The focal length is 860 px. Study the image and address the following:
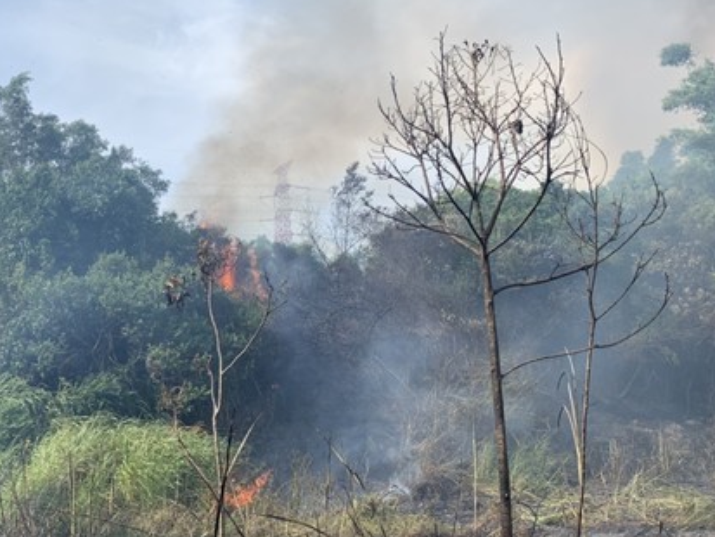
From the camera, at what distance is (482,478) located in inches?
414

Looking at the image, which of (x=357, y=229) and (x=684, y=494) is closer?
(x=684, y=494)

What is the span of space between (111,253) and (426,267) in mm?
5434

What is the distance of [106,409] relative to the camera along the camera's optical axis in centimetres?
1145

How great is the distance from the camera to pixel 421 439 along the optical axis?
11.9 m

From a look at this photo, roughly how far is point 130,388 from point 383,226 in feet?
17.5

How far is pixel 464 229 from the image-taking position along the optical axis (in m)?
13.6

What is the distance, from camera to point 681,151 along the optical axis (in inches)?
1040

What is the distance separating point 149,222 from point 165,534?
1076 cm

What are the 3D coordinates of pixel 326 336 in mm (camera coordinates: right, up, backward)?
(-501, -1093, -13672)

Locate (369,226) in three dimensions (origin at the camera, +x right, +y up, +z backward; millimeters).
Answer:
(209, 759, -15583)

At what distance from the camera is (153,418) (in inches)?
463

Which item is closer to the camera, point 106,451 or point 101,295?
point 106,451

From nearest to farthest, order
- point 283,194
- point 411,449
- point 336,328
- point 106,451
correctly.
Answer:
1. point 106,451
2. point 411,449
3. point 336,328
4. point 283,194

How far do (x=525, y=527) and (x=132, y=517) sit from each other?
11.1 feet

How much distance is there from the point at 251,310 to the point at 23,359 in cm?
368

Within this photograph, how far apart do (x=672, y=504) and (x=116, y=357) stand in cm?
772

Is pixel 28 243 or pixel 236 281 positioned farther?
pixel 236 281

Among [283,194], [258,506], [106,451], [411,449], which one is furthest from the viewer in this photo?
[283,194]

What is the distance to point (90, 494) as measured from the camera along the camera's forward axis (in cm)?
781

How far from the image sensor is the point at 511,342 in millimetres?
14227

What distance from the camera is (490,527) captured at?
24.8 ft

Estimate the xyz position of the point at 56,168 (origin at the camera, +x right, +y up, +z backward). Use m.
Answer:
(-6.11, 2.02, -17.12)
